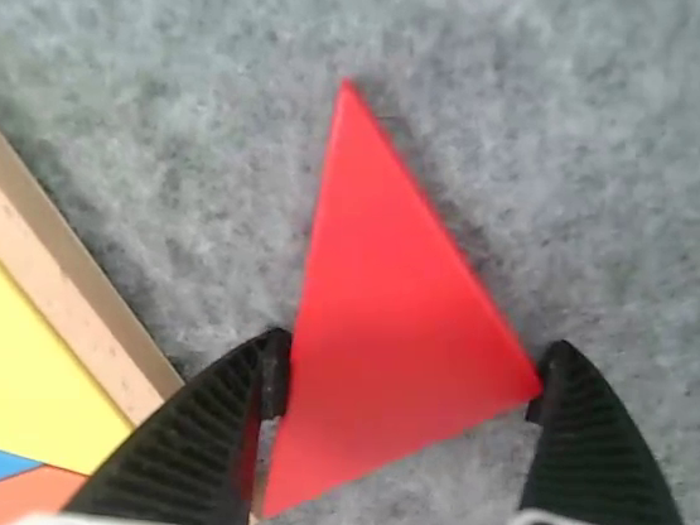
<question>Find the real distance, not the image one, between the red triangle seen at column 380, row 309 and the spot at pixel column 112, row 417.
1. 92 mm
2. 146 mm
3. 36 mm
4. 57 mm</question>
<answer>4</answer>
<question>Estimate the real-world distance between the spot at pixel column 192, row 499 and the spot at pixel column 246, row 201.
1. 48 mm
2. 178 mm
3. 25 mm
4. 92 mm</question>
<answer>1</answer>
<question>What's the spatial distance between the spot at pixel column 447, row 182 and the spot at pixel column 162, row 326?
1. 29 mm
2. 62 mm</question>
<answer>2</answer>
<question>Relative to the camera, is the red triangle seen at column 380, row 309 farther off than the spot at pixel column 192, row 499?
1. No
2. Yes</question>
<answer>2</answer>
